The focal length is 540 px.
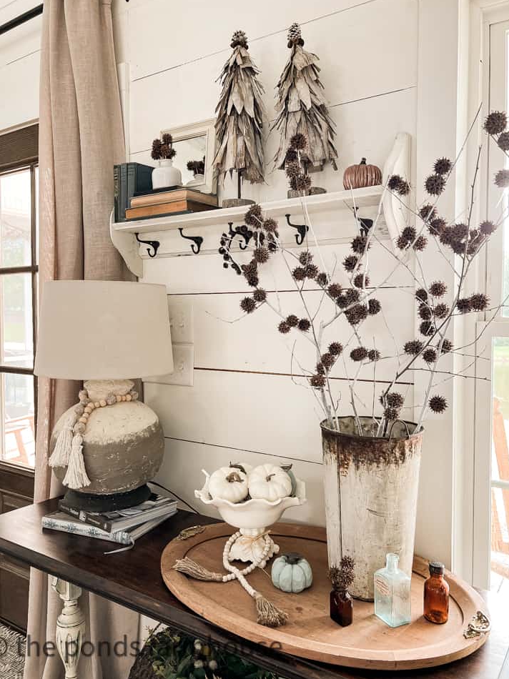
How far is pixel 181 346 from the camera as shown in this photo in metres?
1.68

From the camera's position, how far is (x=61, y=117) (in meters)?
1.77

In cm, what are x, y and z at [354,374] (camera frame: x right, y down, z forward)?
(25, 9, 133)

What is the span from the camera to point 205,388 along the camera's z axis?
1624 mm

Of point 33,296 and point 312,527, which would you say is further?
point 33,296

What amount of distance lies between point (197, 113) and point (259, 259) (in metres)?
0.76

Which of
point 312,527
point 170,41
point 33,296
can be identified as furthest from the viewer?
point 33,296

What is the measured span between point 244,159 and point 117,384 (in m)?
0.70

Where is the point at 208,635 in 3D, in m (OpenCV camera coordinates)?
(-0.08, 0.54, 0.98)

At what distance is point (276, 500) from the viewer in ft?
3.81

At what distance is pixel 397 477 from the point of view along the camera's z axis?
101 cm

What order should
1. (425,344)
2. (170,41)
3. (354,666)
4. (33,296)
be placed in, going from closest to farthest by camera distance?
1. (354,666)
2. (425,344)
3. (170,41)
4. (33,296)

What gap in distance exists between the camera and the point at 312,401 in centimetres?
141

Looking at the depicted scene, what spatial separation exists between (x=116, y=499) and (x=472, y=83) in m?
1.36

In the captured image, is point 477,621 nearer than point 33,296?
Yes

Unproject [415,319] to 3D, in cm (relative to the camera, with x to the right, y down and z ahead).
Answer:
(37, -5, 123)

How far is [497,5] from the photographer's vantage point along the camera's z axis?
1.23m

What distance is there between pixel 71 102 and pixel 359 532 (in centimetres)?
159

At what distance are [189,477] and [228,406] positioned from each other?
28 centimetres

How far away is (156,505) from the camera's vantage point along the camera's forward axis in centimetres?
149

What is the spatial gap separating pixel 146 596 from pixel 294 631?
34cm

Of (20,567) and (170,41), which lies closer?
(170,41)

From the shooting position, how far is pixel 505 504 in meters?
1.27
